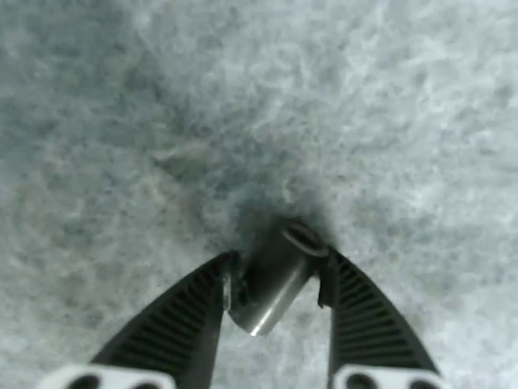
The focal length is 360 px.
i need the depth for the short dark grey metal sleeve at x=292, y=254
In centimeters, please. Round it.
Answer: 10 cm
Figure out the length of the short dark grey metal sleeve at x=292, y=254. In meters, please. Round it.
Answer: 0.04 m
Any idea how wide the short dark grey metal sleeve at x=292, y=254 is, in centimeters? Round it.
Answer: 2 cm
